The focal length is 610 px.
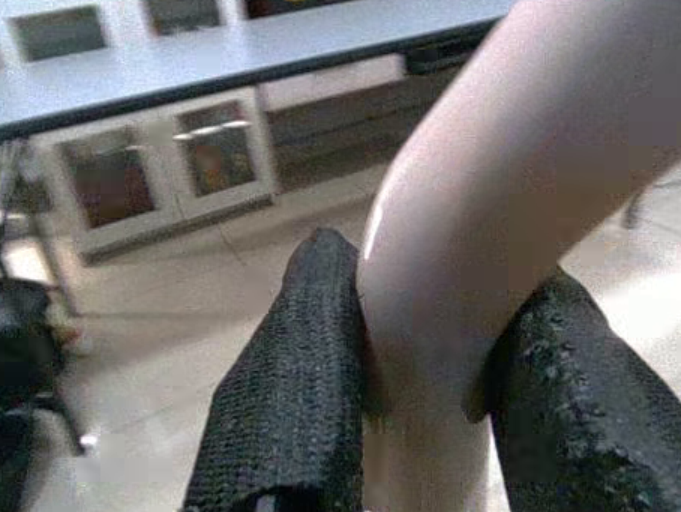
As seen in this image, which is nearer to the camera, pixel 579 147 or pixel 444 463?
pixel 579 147

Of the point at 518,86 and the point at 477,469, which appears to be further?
the point at 477,469

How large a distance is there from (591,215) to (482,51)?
21mm

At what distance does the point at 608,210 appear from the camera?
0.064m

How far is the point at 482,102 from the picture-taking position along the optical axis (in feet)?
0.204

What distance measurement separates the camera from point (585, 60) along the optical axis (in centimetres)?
5.7

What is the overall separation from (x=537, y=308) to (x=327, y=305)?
24 millimetres

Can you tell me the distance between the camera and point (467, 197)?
0.064 m

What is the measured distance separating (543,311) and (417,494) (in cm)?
4.1

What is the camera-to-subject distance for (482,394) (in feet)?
0.265

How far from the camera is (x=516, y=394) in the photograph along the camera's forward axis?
2.72 inches

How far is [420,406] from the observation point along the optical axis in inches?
3.18

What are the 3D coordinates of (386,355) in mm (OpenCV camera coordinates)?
(6, 12, 77)

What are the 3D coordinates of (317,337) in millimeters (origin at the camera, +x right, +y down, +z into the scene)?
(-2, 9, 66)

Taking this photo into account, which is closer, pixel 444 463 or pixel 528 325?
pixel 528 325

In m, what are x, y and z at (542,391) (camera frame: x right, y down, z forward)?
(0.021, 0.014, 0.064)

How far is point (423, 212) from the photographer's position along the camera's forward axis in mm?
67

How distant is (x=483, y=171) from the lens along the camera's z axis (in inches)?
2.45

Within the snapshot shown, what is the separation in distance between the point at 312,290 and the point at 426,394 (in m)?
0.021
